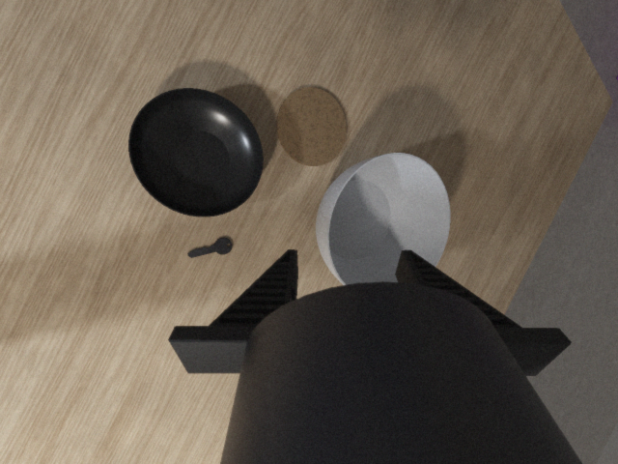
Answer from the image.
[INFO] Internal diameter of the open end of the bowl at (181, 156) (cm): 11
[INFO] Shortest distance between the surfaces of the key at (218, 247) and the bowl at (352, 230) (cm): 10
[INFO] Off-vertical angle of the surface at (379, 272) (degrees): 24
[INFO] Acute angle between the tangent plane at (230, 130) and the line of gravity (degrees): 62
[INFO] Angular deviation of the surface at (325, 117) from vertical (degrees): 90
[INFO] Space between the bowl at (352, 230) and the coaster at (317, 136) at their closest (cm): 3
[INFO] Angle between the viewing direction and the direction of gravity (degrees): 24
